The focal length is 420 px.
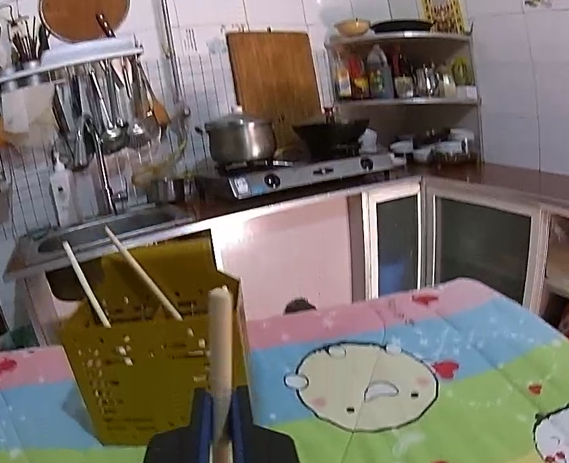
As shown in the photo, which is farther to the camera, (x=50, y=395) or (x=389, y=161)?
(x=389, y=161)

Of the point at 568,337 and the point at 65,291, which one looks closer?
the point at 65,291

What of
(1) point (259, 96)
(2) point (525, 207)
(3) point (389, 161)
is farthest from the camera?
(1) point (259, 96)

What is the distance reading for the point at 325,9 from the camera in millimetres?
1980

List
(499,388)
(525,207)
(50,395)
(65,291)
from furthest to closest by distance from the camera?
(525,207)
(65,291)
(50,395)
(499,388)

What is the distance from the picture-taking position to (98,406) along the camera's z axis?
0.322 meters

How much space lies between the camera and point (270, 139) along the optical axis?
1472 mm

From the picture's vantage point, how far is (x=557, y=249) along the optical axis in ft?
3.993

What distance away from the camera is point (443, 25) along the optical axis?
1919 mm

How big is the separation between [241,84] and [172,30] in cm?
39.1

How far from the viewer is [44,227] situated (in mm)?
1444

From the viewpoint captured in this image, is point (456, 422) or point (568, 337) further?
point (568, 337)

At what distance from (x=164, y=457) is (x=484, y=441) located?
1.031 feet

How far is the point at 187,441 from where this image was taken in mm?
81

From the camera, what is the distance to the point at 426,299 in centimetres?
54.3

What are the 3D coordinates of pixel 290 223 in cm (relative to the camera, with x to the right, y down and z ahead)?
(2.0, -2.9, 143.5)

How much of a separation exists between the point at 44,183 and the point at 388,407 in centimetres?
154.4

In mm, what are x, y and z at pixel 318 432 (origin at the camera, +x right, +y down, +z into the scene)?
(35, 174, 335)

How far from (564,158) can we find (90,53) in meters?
2.047

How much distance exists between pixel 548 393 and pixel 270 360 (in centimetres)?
30.3

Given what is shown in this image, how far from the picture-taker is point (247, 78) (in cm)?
179.9

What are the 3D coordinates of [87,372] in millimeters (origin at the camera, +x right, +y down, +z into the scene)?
(-168, 119, 312)

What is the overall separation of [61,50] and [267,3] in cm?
98.5
